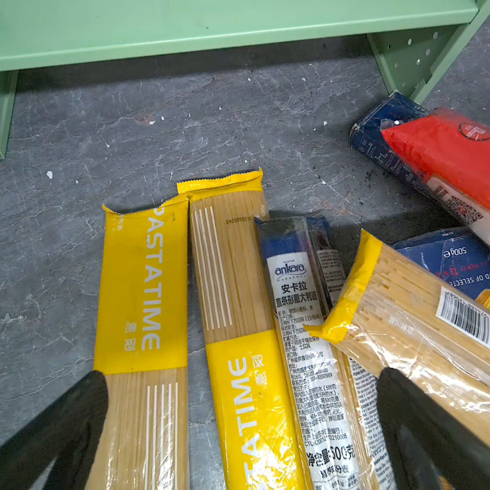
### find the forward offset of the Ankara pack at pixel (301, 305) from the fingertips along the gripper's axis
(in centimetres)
11.9 centimeters.

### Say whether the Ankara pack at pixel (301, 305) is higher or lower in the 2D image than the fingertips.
Higher.

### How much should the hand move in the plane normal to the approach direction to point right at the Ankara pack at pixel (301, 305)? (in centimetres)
4.9 centimeters to the right / 6.6 centimeters down.

